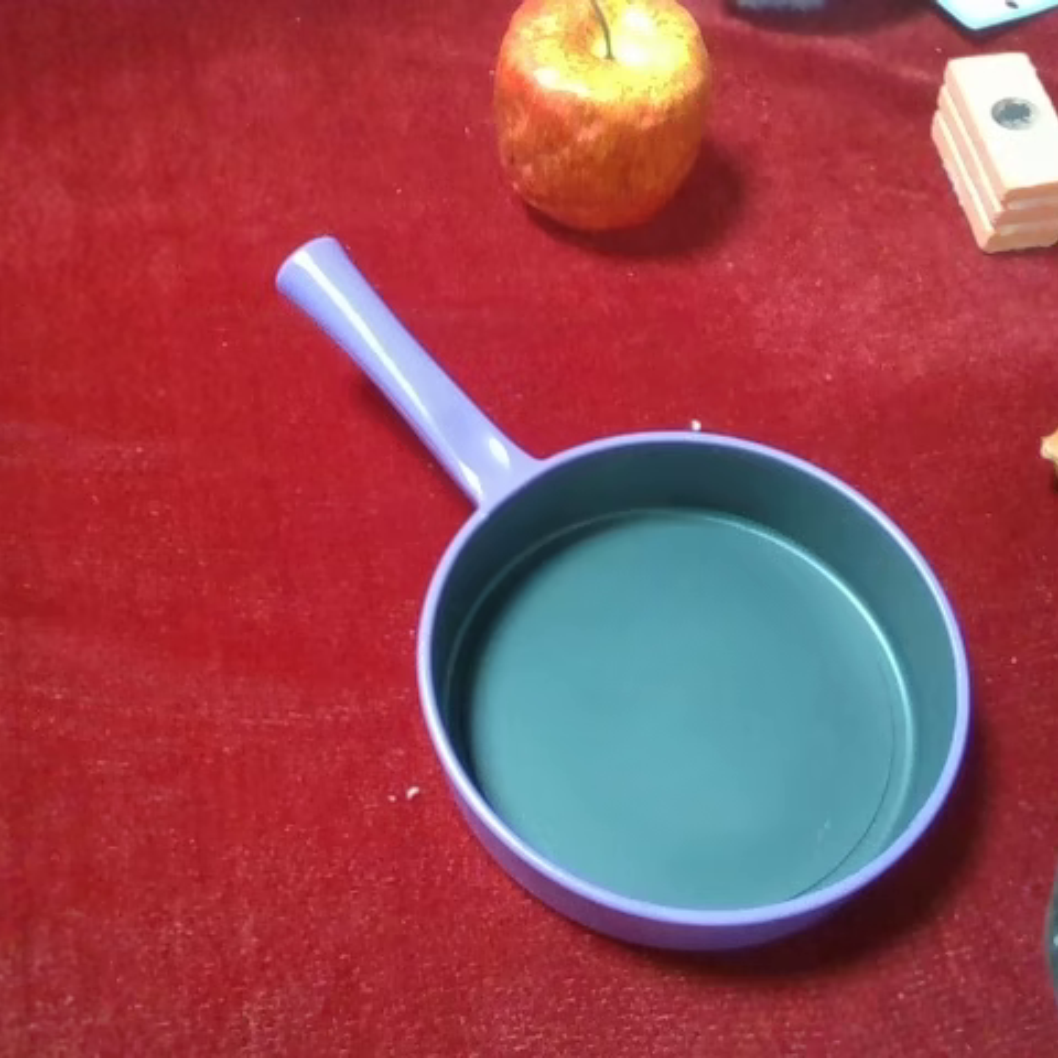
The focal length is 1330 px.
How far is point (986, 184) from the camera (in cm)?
46.4
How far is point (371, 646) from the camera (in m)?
0.40
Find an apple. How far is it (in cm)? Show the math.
Position in the image: (602, 82)
Edges: (494, 115), (706, 115)
Apparent span = 706 - 494 = 212 px
Real span ≈ 7.1 cm
Distance from the camera = focal length × real span / apparent span = 1330 × 7.1 / 212 = 44.5 cm
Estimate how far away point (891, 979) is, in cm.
34.8
